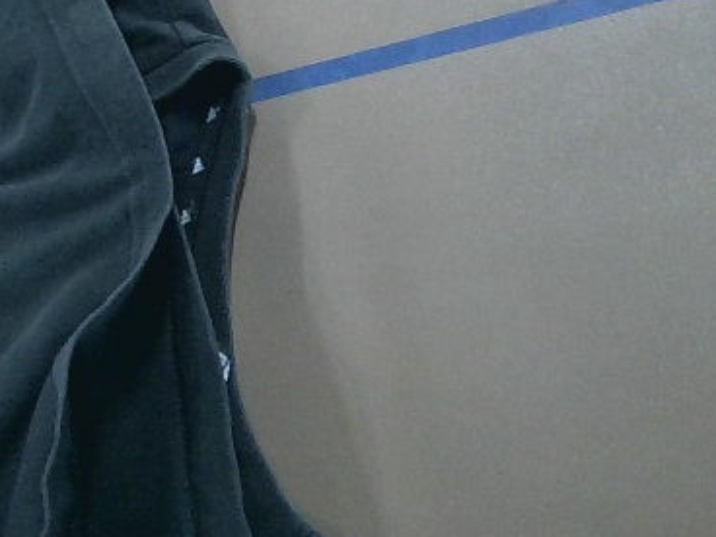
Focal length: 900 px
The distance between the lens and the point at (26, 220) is 335 millimetres.
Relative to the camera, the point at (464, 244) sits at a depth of 298 millimetres.
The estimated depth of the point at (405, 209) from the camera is 307 millimetres.
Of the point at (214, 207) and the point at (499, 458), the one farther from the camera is the point at (214, 207).
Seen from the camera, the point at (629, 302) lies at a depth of 281 millimetres.
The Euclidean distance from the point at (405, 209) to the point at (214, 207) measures 68 millimetres.
